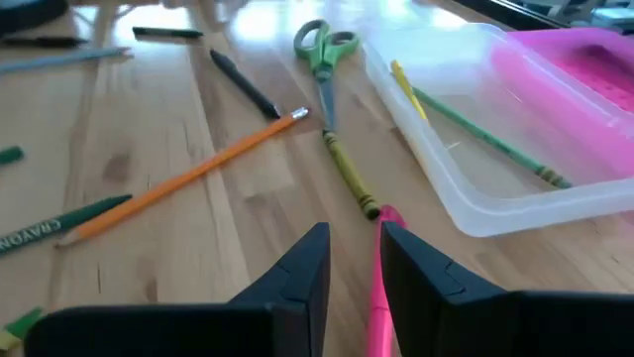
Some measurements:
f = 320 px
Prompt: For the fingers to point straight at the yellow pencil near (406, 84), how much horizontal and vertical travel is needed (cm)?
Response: right 5.9; up 3.5

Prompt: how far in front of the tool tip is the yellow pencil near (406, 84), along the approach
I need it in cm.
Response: 18.6

